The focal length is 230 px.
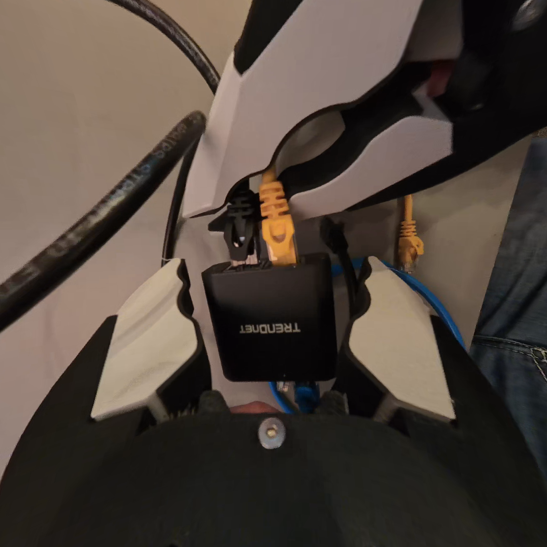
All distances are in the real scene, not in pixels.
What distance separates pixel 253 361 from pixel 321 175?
8.1cm

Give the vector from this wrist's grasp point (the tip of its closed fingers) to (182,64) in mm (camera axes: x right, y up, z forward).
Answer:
(-62, 132, 14)

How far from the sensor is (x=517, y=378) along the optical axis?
23.4 centimetres

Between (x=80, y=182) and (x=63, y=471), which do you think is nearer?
(x=63, y=471)

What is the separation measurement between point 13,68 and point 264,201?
0.209m

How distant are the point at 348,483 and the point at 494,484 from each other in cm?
3.0

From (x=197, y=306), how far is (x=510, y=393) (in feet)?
1.071

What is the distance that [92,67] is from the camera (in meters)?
0.154

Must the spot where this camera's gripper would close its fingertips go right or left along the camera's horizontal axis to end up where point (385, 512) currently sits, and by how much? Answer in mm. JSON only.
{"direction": "right", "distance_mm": 19}

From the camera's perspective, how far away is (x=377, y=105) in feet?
0.249

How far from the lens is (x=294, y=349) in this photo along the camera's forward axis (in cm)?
9.5

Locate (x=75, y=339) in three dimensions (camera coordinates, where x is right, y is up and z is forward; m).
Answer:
(-0.161, -0.054, 0.186)

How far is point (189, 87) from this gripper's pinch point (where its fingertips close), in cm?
13.4

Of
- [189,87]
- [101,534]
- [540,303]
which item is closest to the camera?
[101,534]

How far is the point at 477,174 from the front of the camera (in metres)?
0.180

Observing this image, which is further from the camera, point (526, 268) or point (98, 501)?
point (526, 268)

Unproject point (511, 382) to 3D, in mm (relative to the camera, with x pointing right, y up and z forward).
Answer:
(246, -113, 238)

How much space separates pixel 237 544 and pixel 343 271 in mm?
157

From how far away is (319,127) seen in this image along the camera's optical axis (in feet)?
0.549

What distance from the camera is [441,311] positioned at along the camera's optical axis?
0.180 meters

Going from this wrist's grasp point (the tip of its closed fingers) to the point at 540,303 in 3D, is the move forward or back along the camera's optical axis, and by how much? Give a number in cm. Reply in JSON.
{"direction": "forward", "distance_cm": 8.5}

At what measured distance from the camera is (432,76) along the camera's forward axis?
0.073 meters

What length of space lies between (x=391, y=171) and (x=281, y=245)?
0.049 metres

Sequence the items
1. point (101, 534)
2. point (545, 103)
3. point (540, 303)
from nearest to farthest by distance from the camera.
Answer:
1. point (101, 534)
2. point (545, 103)
3. point (540, 303)

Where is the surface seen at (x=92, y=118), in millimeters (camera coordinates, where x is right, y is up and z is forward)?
(-126, 108, 159)

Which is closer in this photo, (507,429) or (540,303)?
(507,429)

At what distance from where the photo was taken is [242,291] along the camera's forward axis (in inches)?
3.58
